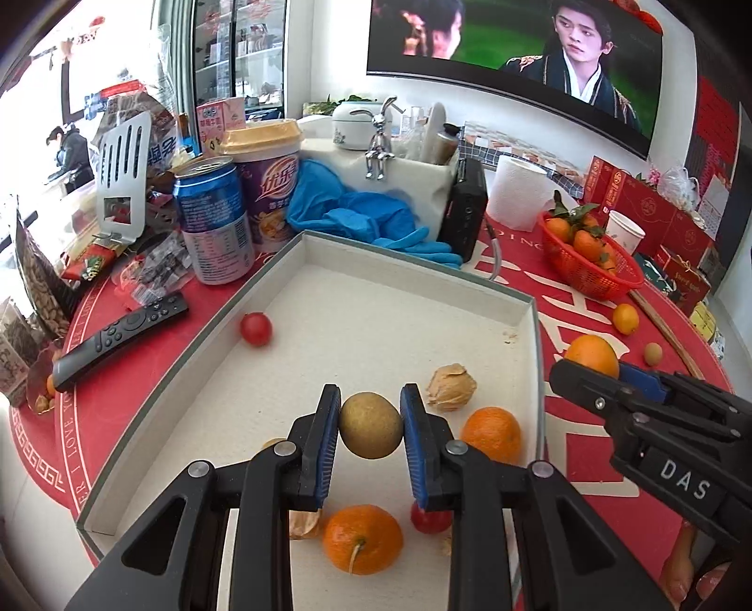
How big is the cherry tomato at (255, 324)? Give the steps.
True size: about 2.3 cm
Opposite edges: (255, 312), (257, 347)
Size in pixels = sqrt((257 - 255)^2 + (347 - 312)^2) = 35 px
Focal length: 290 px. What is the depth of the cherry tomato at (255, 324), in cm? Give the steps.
Distance from the camera = focal length * true size / size in pixels = 290 * 2.3 / 35 = 19.1 cm
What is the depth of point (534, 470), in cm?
6.2
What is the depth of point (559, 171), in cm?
111.7
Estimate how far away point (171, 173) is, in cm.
25.2
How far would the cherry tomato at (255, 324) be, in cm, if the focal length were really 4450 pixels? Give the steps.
Distance from the camera = focal length * true size / size in pixels = 4450 * 2.3 / 35 = 292.4 cm
